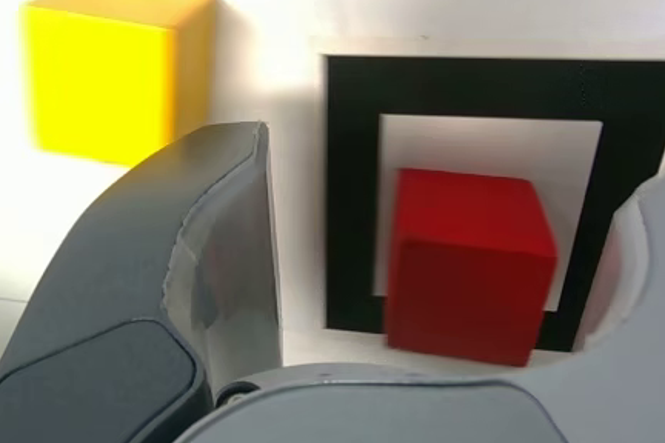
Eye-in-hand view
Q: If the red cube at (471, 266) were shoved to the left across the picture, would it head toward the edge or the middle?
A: the middle
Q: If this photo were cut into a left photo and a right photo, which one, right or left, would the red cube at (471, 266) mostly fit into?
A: right
